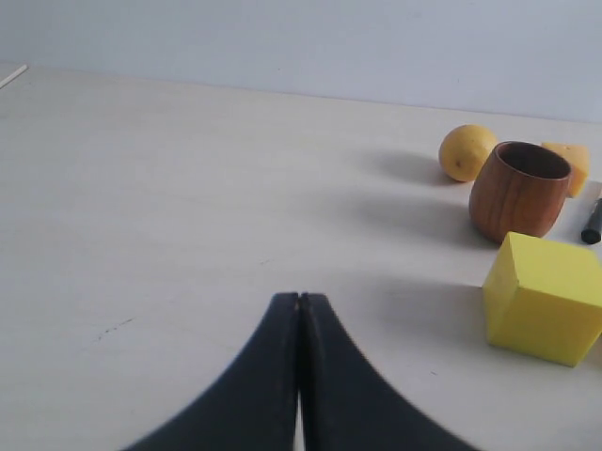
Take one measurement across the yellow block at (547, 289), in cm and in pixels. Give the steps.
Physical size ~ 8.1 cm
Edges: (529, 354), (561, 242)
Size in pixels = sqrt((561 - 529)**2 + (354 - 242)**2) = 116 px
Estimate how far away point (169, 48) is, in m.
0.650
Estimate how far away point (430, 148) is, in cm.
57.3
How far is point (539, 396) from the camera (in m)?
0.295
